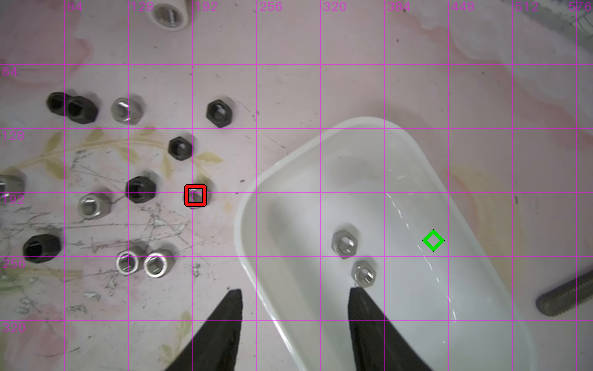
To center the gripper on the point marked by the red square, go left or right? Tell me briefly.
Going by the photo, left.
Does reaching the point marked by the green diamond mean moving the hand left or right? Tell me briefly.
Right!
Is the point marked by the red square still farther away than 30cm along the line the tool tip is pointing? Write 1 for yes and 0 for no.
0
